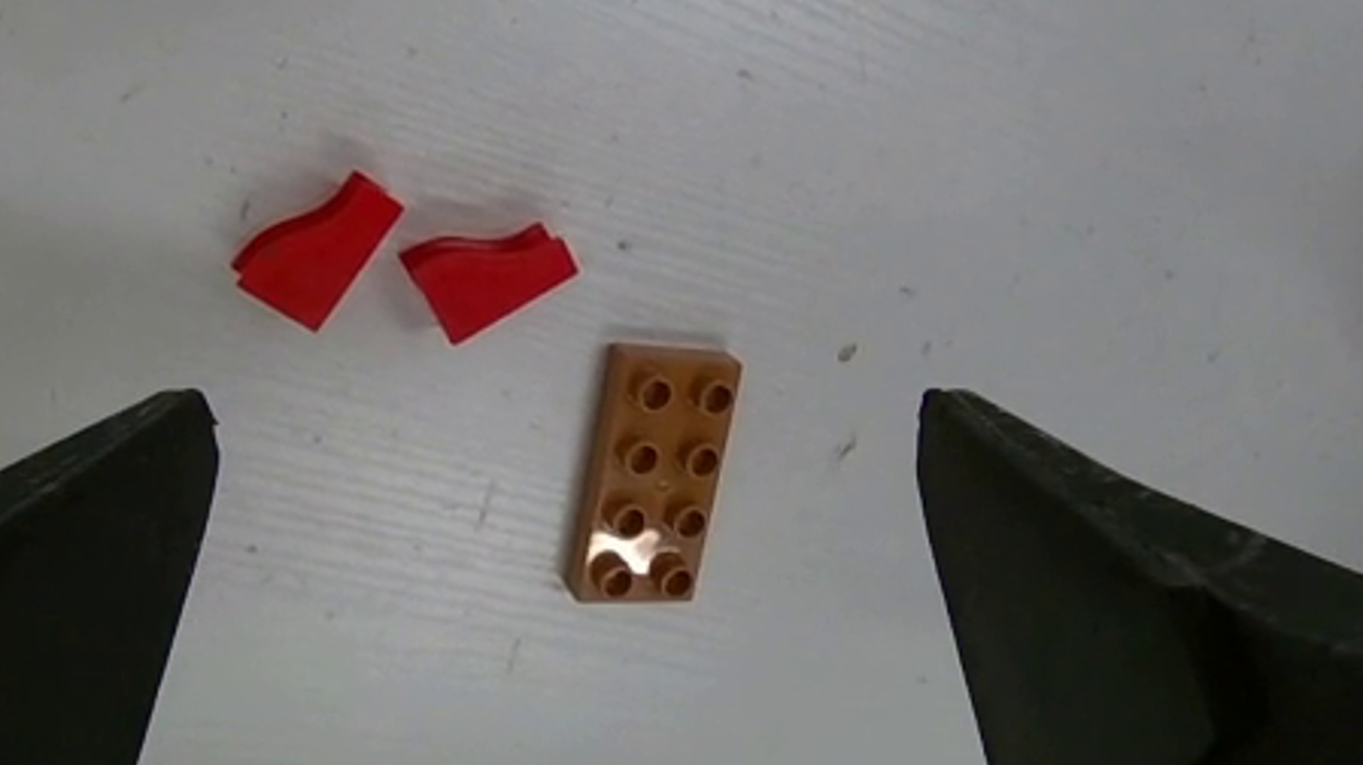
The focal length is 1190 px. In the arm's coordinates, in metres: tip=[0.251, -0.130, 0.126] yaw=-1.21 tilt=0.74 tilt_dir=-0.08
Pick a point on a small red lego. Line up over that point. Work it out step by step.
Small red lego: pixel (302, 262)
Going straight down, the gripper lands at: (381, 247)
Gap right in the picture: about -0.018 m
Gap up in the picture: about 0.001 m
Picture right, in the arm's axes = (cos(yaw), sin(yaw)) = (cos(-1.21), sin(-1.21)) = (0.353, -0.936)
Picture up, in the arm's axes = (-sin(yaw), cos(yaw)) = (0.936, 0.353)
Move = gap right * picture right + gap up * picture up = -0.018 * (0.353, -0.936) + 0.001 * (0.936, 0.353) = (-0.005, 0.017) m
Target = tip + move = (0.251, -0.130) + (-0.005, 0.017) = (0.246, -0.113) m
Length of the move = sqrt((-0.005)^2 + 0.017^2) = 0.018 m
Lined up to begin with (within 0.02 m)? 0.018 < 0.02, so yes
